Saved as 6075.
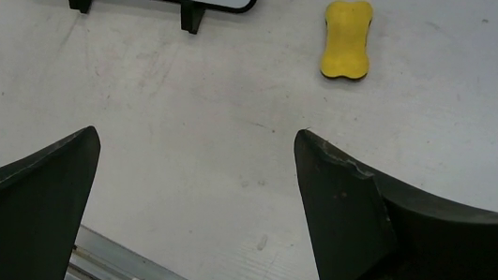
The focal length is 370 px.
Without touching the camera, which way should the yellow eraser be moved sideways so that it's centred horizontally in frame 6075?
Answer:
Left.
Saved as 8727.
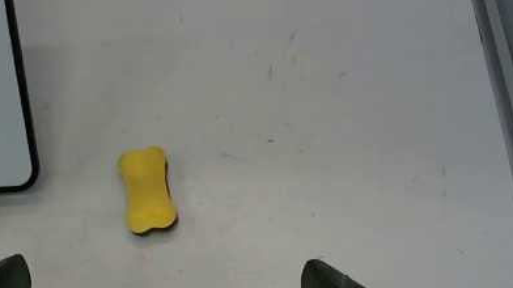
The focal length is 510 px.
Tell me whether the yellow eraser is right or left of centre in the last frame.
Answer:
Left.
